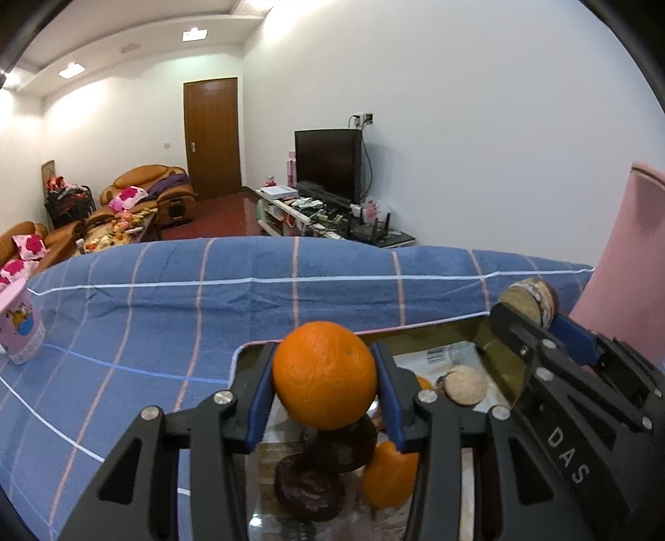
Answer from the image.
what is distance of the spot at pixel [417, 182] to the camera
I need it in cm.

116.1 centimetres

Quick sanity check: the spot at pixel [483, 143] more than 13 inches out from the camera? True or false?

true

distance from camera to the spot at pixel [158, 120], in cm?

264.5 centimetres

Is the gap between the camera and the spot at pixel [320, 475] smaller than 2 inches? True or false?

false

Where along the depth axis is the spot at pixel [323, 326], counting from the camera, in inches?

4.0 inches

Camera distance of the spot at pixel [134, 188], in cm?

245.9 centimetres

